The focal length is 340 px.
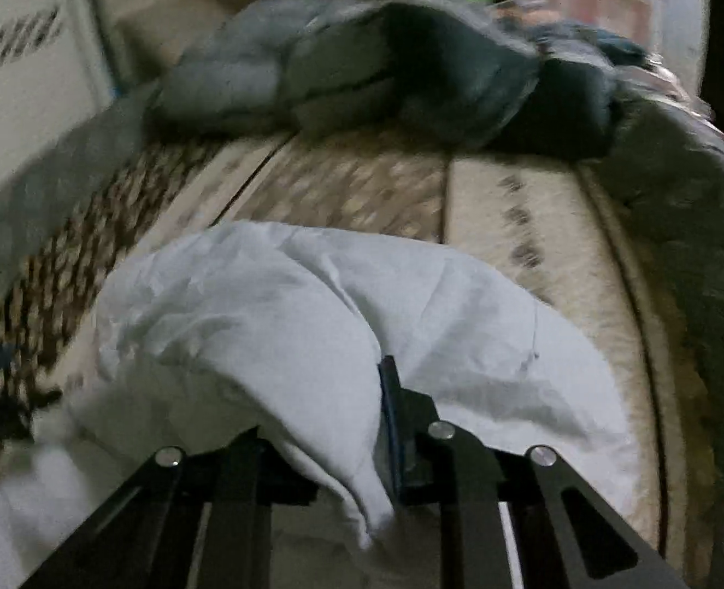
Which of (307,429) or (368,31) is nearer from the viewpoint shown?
(307,429)

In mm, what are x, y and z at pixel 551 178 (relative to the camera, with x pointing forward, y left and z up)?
(583, -390, 232)

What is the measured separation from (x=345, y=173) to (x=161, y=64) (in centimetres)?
116.0

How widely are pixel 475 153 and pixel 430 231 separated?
0.300m

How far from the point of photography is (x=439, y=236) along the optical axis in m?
0.493

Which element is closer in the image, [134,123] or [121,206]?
[121,206]

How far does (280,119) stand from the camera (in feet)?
2.628

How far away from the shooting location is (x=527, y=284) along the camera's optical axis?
0.425 m

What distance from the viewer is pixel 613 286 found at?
0.395 meters

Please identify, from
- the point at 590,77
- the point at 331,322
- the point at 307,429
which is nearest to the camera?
the point at 307,429

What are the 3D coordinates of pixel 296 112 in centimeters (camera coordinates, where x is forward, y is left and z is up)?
(77.6, 16.9, 47.4)

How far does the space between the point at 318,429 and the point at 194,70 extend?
1.103m

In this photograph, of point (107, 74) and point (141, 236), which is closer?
point (141, 236)

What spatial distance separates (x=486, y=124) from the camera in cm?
60.5

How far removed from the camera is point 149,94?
2.947 ft

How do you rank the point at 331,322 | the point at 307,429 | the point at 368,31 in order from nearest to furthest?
the point at 307,429
the point at 331,322
the point at 368,31

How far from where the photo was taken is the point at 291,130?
0.826 meters

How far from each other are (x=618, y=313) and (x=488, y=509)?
457 millimetres

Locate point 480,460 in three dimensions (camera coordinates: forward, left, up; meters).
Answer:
(0.068, -0.027, -0.038)

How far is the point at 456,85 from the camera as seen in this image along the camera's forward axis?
1.846 ft

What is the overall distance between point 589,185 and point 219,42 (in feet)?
3.587

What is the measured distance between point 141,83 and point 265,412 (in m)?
1.758

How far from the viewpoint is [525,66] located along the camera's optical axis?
0.529 metres
